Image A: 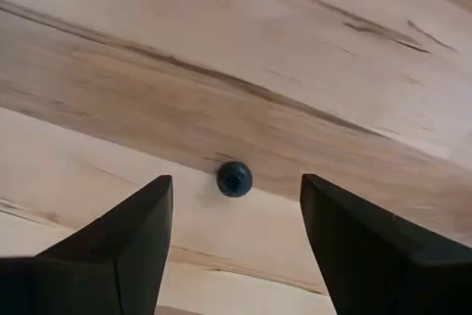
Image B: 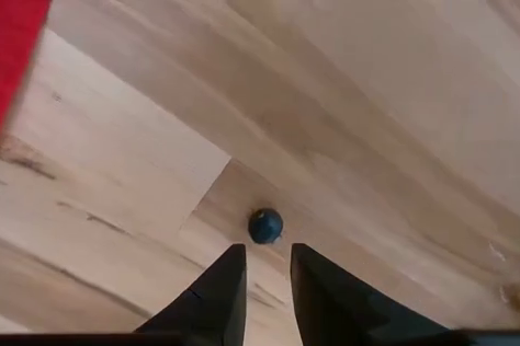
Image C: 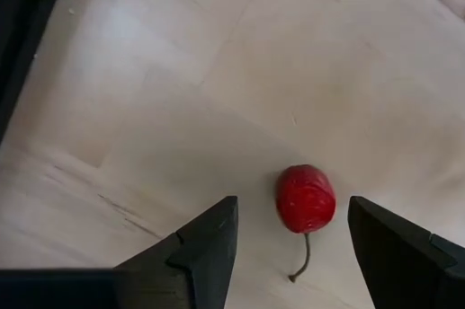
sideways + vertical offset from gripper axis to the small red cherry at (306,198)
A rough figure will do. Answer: 1 millimetre right and 9 millimetres up
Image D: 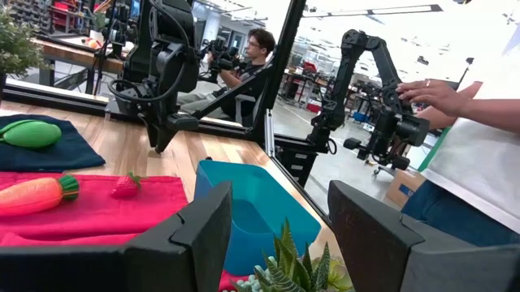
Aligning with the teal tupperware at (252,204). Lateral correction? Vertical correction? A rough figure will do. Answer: 28 millimetres left and 206 millimetres down
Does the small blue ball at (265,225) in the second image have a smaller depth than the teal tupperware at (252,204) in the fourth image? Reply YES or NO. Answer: YES
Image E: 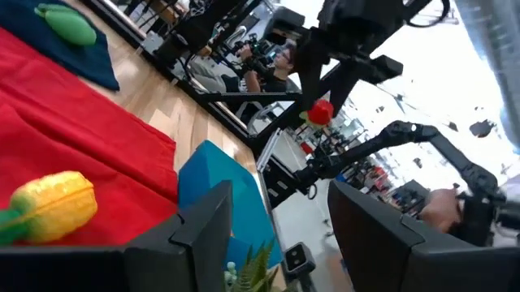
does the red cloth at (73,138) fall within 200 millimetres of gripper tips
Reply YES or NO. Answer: NO
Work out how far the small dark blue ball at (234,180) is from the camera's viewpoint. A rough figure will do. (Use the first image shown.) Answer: 143 millimetres
